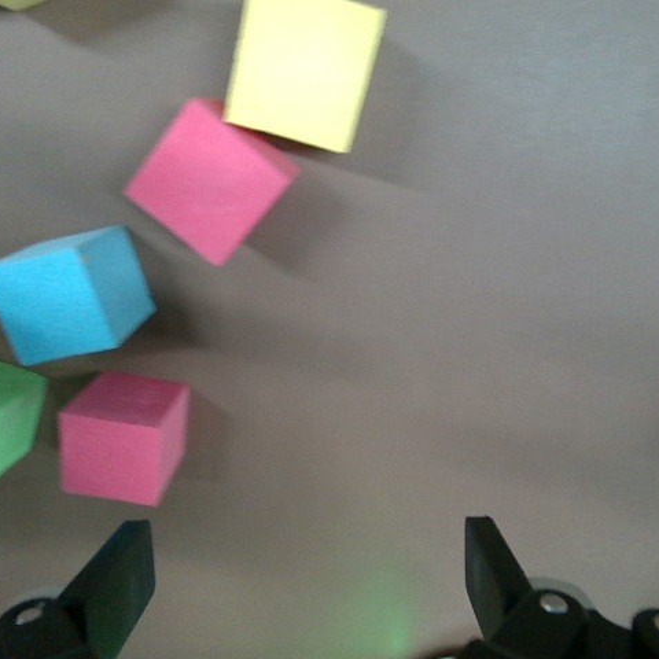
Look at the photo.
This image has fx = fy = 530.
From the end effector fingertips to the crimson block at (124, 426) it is 19.0 centimetres.
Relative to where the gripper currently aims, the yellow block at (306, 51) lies 0.5 centimetres to the left and 17.6 centimetres up.
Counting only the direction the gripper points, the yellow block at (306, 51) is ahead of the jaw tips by 9.6 centimetres.
